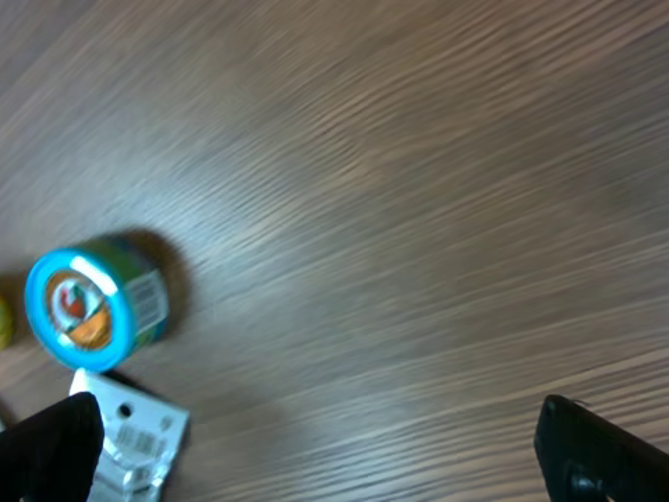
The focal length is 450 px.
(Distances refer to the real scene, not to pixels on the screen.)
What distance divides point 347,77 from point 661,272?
0.154m

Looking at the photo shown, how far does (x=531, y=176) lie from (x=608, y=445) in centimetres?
13.8

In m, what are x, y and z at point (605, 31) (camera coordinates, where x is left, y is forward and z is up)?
(-0.102, 0.171, 0.082)

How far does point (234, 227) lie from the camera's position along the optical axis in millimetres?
238

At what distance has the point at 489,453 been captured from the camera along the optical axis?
8.96 inches

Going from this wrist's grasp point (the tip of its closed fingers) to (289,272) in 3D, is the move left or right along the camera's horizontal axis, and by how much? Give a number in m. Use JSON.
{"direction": "left", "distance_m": 0.020}

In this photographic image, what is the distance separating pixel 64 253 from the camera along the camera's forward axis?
0.766 ft

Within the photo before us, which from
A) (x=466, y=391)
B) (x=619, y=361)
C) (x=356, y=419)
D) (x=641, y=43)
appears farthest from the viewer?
(x=356, y=419)

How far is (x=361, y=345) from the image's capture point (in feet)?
0.767

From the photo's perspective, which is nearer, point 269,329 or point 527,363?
point 527,363

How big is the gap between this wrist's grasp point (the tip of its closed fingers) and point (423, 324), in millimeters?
135

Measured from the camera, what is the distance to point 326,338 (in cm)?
23.9

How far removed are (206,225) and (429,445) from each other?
16.6 centimetres

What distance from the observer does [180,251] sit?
9.94 inches

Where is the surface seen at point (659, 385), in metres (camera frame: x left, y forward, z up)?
(-0.139, 0.197, -0.058)

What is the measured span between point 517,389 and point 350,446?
0.315 feet

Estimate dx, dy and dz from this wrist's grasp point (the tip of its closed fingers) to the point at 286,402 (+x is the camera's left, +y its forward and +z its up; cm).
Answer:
(2.4, 16.2, -5.2)

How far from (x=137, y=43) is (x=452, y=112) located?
0.163 meters

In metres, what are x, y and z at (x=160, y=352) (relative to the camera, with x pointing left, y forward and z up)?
(0.107, 0.275, -0.062)

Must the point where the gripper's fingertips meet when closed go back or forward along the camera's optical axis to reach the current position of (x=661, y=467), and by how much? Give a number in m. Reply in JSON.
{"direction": "back", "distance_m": 0.030}

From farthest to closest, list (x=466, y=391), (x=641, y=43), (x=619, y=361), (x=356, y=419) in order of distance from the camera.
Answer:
(x=356, y=419)
(x=466, y=391)
(x=619, y=361)
(x=641, y=43)

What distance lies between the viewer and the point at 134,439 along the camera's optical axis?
0.280 m

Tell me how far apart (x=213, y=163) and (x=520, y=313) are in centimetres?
16.6

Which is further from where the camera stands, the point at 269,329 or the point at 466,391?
the point at 269,329

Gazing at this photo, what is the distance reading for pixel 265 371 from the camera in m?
0.256

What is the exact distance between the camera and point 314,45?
0.203 meters

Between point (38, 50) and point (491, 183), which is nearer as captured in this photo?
point (491, 183)
